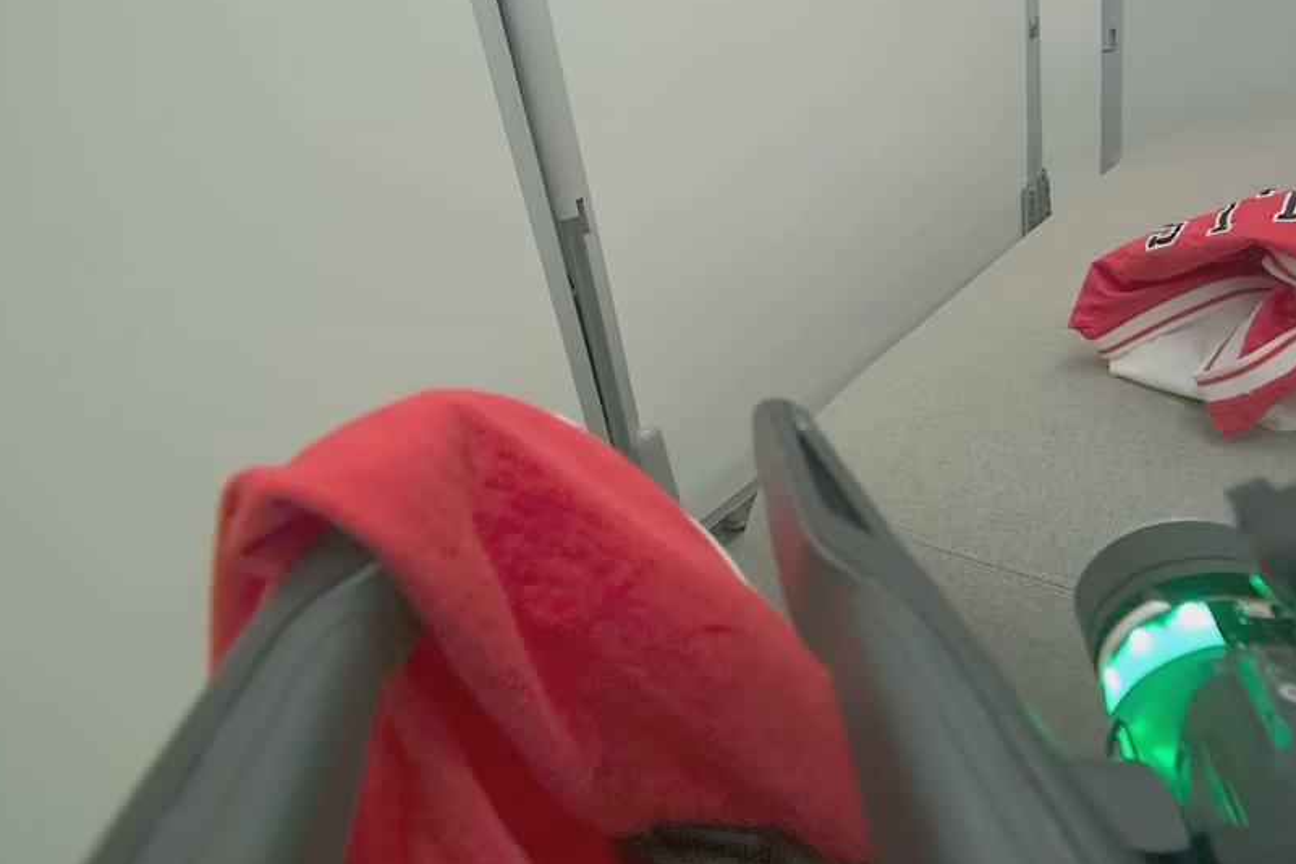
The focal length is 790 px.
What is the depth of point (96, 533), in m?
0.503
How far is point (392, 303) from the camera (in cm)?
62.9
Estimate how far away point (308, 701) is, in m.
0.071
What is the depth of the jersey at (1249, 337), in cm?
44.0
